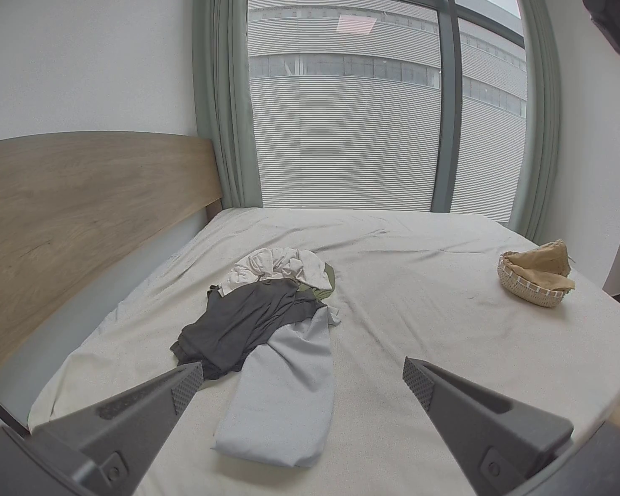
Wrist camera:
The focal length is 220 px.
Question: Depth to point (316, 409), please. Give it in mm.
Answer: Approx. 284 mm

Question: Depth reading at point (294, 144) (mm)?
Answer: Approx. 1392 mm

Question: Tell me the distance from the camera to point (460, 107). Give it in mm.
Answer: Approx. 1174 mm

Question: Depth to point (307, 195), please. Give it in mm.
Answer: Approx. 1513 mm

Question: How far is point (432, 233) from me, looking through this camera (mm)?
Answer: Approx. 1031 mm

Question: Give the depth of point (401, 317) relative to the camera. Give it in mm.
Answer: Approx. 498 mm

